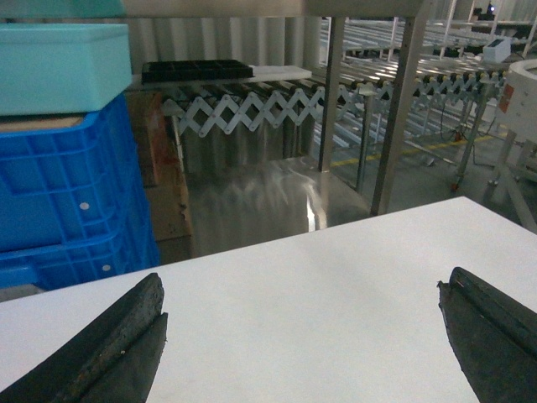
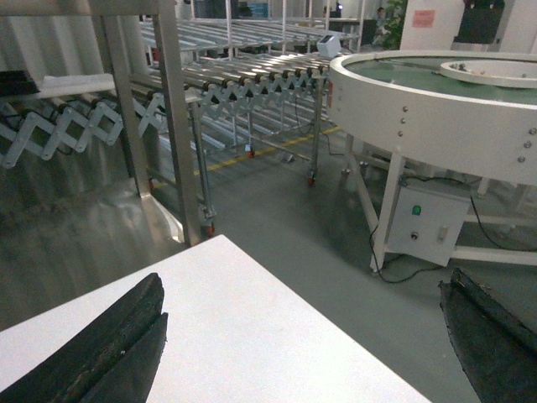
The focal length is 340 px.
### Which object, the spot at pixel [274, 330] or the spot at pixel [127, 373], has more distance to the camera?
The spot at pixel [274, 330] is further away.

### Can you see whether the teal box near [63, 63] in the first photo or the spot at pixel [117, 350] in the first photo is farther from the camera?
It would be the teal box near [63, 63] in the first photo.

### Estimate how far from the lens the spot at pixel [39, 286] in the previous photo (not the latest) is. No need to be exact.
0.48 meters.

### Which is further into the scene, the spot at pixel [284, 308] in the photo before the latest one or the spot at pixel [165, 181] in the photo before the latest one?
The spot at pixel [165, 181] in the photo before the latest one is further.

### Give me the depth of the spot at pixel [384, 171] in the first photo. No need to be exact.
I'd say 1.01 meters.

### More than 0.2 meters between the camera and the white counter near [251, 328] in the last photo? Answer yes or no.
Yes

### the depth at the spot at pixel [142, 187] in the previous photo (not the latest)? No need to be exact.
Approximately 0.75 meters.

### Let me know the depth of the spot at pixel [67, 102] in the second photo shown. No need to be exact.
The spot at pixel [67, 102] in the second photo shown sits about 1.23 meters away.

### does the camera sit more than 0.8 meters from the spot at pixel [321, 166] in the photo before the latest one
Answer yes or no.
Yes

